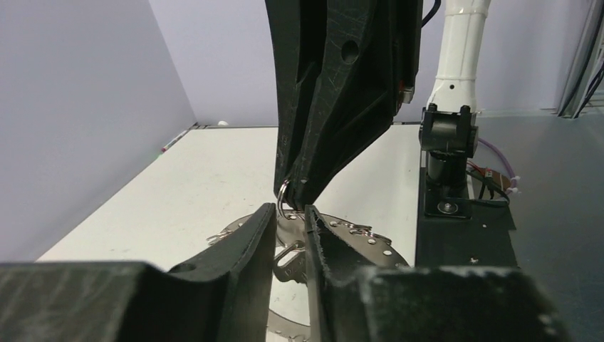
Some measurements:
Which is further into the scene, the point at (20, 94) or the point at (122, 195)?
The point at (122, 195)

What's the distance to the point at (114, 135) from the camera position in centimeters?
81 cm

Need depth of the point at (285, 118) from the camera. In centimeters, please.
16 cm

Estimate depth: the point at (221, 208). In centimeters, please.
64 cm

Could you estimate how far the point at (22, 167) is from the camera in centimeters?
62 cm

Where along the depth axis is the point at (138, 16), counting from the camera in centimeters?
85 cm

